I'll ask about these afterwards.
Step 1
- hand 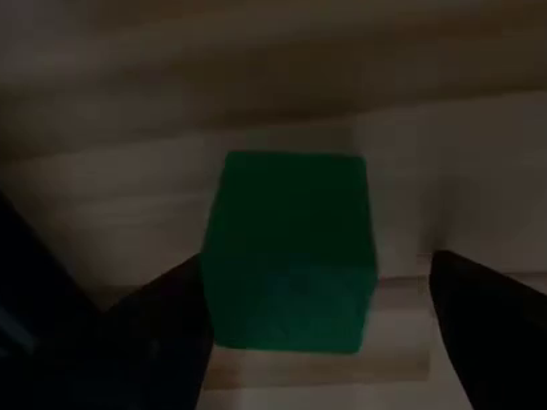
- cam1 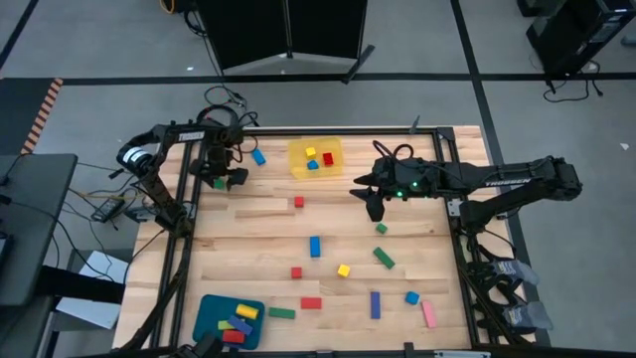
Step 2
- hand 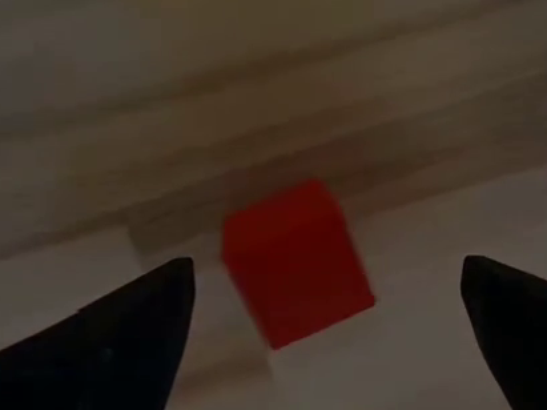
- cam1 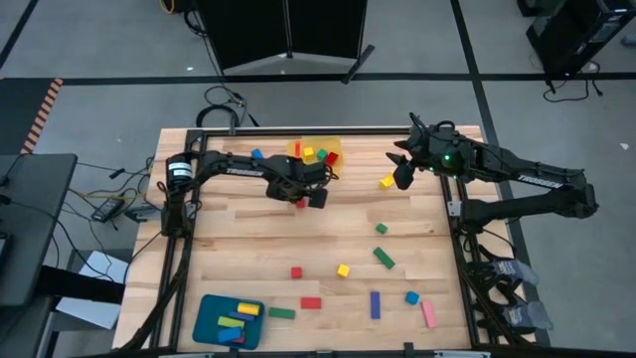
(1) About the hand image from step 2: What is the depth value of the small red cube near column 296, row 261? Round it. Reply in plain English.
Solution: Maybe 10 centimeters.
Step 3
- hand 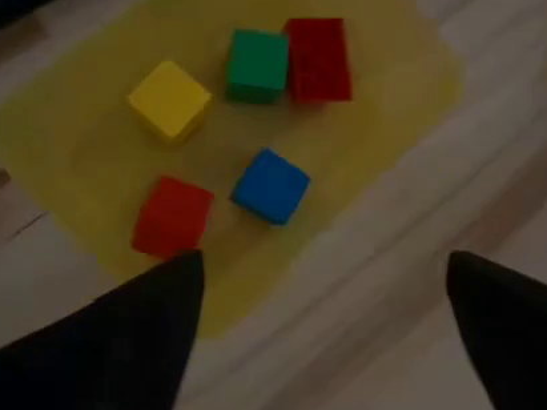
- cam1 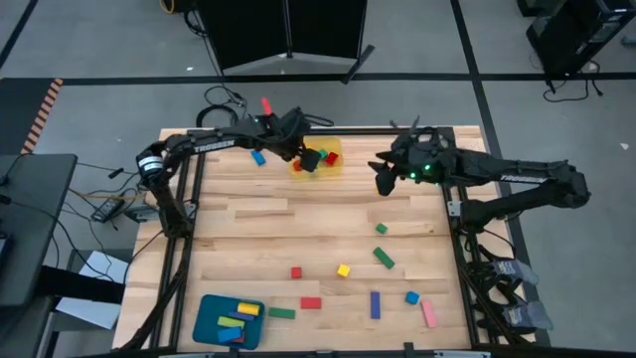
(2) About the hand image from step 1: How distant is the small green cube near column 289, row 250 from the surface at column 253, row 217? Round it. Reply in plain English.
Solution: I'd say 1 centimeter.
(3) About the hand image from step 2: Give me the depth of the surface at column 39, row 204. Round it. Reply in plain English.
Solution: It's roughly 12 centimeters from the lens.
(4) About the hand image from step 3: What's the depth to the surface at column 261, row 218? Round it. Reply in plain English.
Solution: Its depth is about 25 centimeters.
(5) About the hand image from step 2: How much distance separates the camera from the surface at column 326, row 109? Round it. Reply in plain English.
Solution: Looks like 12 centimeters.
